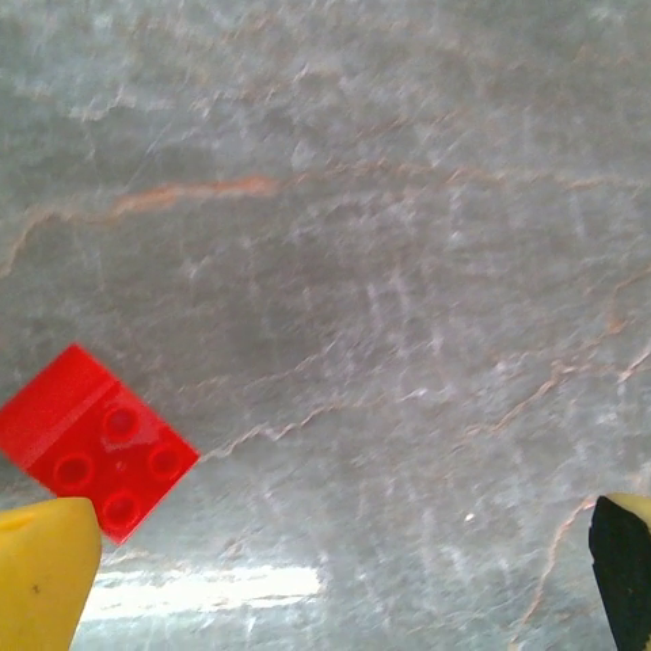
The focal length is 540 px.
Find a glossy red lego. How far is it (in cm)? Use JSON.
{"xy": [75, 427], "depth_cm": 13.8}
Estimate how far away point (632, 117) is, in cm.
28.4
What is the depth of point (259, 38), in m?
0.189
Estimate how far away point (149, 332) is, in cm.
16.6
